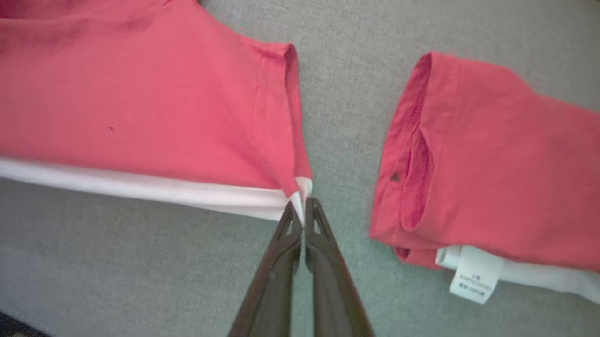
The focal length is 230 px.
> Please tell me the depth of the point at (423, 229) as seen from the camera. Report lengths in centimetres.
Roughly 13.3 cm
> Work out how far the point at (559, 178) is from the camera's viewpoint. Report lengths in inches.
Roughly 5.3 in
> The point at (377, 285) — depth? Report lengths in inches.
Roughly 6.4 in
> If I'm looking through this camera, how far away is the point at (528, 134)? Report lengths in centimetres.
Roughly 13.6 cm
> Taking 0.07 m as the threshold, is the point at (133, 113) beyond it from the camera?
Yes
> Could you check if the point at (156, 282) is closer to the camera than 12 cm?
No
